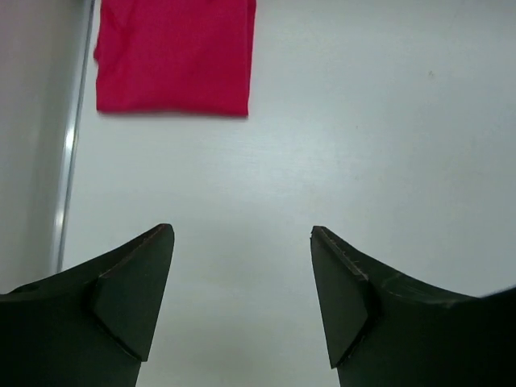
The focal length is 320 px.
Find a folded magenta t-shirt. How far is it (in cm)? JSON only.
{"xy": [173, 56], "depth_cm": 44.7}
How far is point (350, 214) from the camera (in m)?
0.441
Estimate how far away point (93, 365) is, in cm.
7.8
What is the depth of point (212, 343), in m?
0.423
